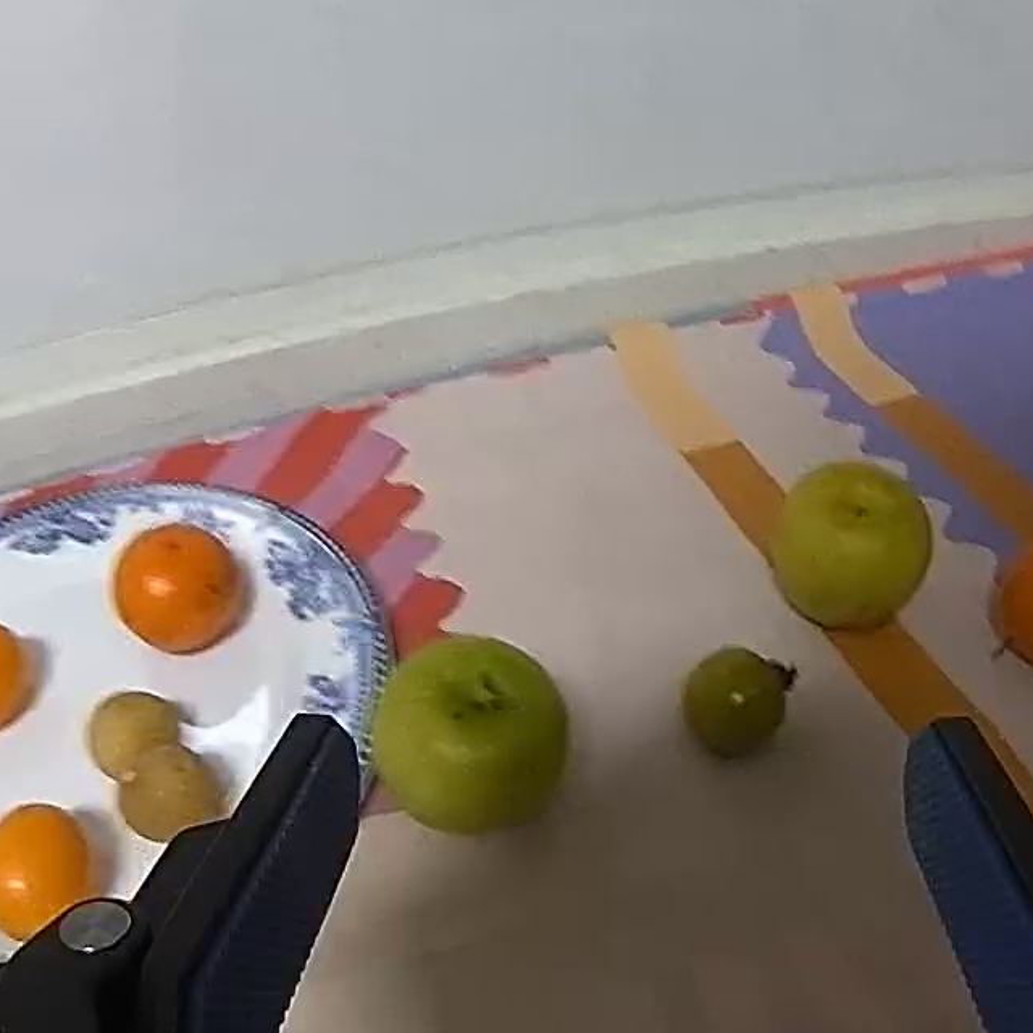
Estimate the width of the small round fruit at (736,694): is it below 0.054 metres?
yep
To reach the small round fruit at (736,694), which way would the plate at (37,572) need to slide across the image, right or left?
right
